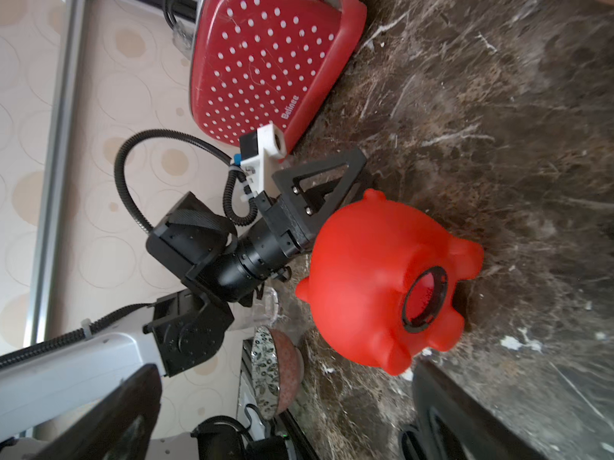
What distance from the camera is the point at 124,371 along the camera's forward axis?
0.228 m

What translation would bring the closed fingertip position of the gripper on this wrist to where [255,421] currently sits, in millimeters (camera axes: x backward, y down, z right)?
(-394, 294, -94)

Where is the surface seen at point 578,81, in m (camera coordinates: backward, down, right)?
(-0.159, -0.079, 0.153)

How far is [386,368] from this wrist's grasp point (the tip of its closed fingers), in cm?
8.2

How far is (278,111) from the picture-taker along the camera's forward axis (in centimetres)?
39.6

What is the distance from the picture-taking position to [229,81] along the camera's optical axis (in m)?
0.343

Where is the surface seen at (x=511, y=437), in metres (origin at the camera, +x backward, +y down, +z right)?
(-0.066, 0.047, 0.049)

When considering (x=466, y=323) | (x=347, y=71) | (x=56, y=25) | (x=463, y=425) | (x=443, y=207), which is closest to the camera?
(x=463, y=425)

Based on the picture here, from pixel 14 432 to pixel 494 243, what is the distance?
0.395m

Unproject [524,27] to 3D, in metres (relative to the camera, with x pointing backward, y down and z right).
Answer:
(-0.184, -0.127, 0.145)

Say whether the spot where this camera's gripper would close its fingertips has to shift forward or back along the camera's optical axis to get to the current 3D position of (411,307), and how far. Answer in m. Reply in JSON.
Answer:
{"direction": "forward", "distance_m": 0.066}

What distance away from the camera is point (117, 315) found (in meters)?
0.264

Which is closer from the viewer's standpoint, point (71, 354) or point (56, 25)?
point (71, 354)

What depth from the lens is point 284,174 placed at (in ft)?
0.740

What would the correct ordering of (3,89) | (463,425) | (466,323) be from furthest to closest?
(3,89), (466,323), (463,425)

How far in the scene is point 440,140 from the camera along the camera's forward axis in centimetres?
23.1

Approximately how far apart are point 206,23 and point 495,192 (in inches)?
13.10

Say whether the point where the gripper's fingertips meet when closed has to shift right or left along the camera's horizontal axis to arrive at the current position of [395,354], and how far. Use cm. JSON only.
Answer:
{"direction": "right", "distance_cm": 5.7}

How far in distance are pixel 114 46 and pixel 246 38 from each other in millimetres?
431

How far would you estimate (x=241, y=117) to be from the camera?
0.399 metres

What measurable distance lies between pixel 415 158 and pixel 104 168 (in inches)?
23.56

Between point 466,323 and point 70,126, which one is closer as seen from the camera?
point 466,323

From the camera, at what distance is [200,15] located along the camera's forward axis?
0.290m

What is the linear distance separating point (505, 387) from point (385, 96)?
26.3 cm

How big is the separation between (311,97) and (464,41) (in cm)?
20.3

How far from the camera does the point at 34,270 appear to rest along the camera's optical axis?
17.31 inches
